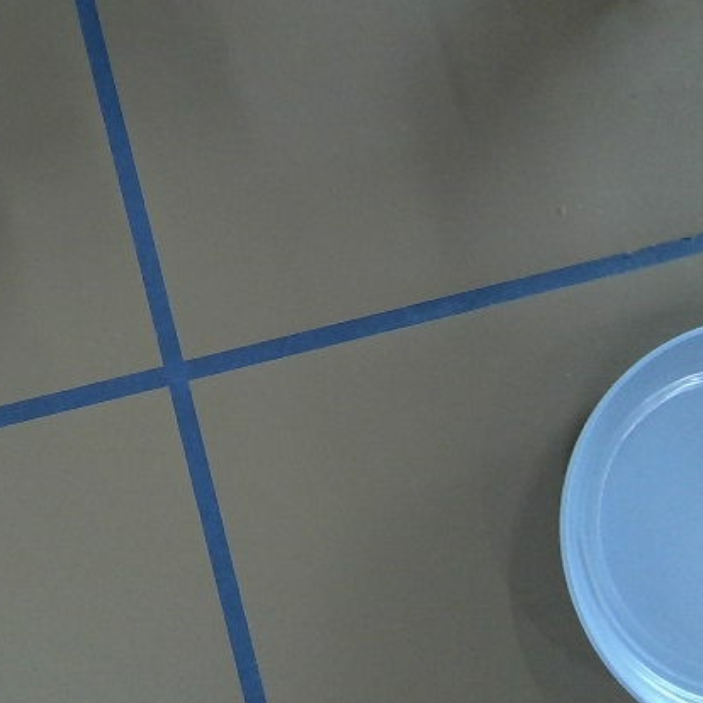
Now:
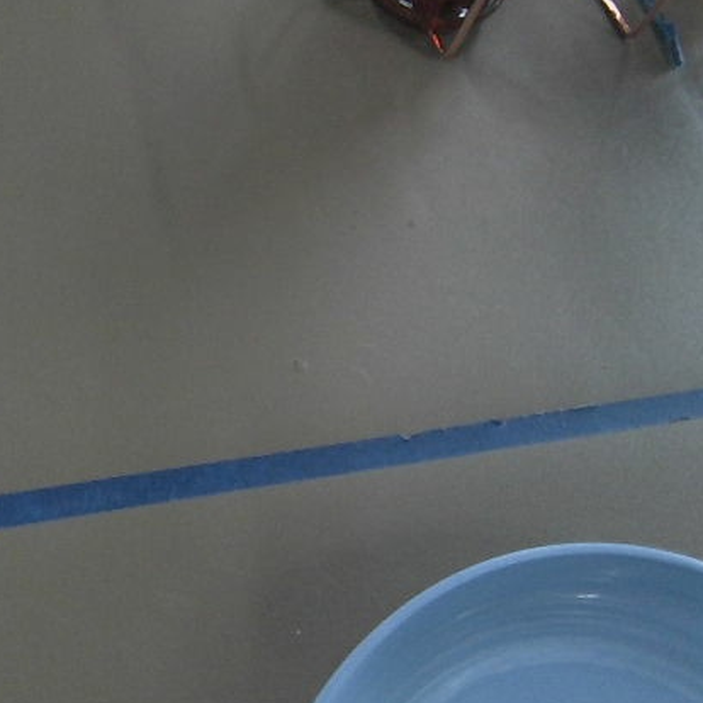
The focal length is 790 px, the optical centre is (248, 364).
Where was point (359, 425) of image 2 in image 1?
[601, 248]
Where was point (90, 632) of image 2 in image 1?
[454, 382]
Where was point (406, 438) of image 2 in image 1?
[631, 254]
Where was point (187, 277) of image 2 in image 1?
[484, 155]
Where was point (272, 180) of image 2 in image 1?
[535, 71]
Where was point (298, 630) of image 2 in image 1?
[569, 374]
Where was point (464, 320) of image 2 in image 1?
[670, 166]
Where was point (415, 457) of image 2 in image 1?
[637, 266]
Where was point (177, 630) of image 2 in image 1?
[501, 378]
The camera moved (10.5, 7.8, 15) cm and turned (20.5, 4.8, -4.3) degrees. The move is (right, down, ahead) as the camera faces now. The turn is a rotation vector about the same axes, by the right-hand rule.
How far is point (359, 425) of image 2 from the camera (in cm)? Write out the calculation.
In image 1: (601, 248)
Lens distortion: small
Without the rotation = (601, 248) rotated by (-20.5, -4.8, 4.3) degrees = (526, 557)
Parallax in x = 526 − 359 = 167 px
Pixels from centre = 526 − 248 = 278 px
Depth = (focal length × move right − pixels from centre × move ahead) ÷ parallax = (790 × 10.5 − 278 × 15) ÷ 167 = (8295 − 4170) ÷ 167 = 4125 ÷ 167 = 24.7 cm
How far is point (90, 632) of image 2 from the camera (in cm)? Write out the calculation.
In image 1: (454, 382)
Lens distortion: small
Without the rotation = (454, 382) rotated by (-20.5, -4.8, 4.3) degrees = (384, 691)
Parallax in x = 384 − 90 = 294 px
Pixels from centre = 384 − 248 = 136 px
Depth = (focal length × move right − pixels from centre × move ahead) ÷ parallax = (790 × 10.5 − 136 × 15) ÷ 294 = (8295 − 2040) ÷ 294 = 6255 ÷ 294 = 21.3 cm
